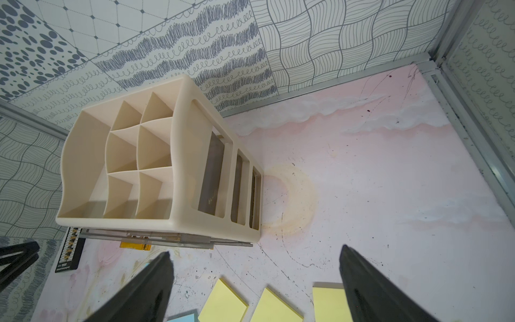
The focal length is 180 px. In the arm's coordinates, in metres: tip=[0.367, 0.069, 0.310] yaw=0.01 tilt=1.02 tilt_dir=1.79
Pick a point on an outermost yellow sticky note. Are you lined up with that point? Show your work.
Outermost yellow sticky note: pixel (224, 307)
Going straight down, the gripper lands at: (306, 267)
Offset right in the picture ≈ -0.164 m
Offset up in the picture ≈ -0.064 m
Picture right, in the arm's axes = (cos(yaw), sin(yaw)) = (cos(0.01), sin(0.01)) = (1.000, 0.010)
Picture up, in the arm's axes = (-sin(yaw), cos(yaw)) = (-0.010, 1.000)
Move = offset right × picture right + offset up × picture up = -0.164 × (1.000, 0.010) + (-0.064) × (-0.010, 1.000) = (-0.163, -0.066) m
Goal = tip + move = (0.367, 0.069) + (-0.163, -0.066) = (0.204, 0.003) m
Distance to move = √((-0.163)² + (-0.066)²) = 0.176 m
Lined up (within 0.02 m)? 0.176 ≥ 0.02, so no
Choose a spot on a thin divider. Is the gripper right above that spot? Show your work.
Thin divider: pixel (122, 139)
Going straight down, the gripper lands at: (306, 267)
Offset right in the picture ≈ -0.217 m
Offset up in the picture ≈ 0.146 m
Picture right, in the arm's axes = (cos(yaw), sin(yaw)) = (cos(0.01), sin(0.01)) = (1.000, 0.010)
Picture up, in the arm's axes = (-sin(yaw), cos(yaw)) = (-0.010, 1.000)
Move = offset right × picture right + offset up × picture up = -0.217 × (1.000, 0.010) + 0.146 × (-0.010, 1.000) = (-0.218, 0.144) m
Goal = tip + move = (0.367, 0.069) + (-0.218, 0.144) = (0.149, 0.213) m
Distance to move = √((-0.218)² + 0.144²) = 0.261 m
Lined up (within 0.02 m)? 0.261 ≥ 0.02, so no
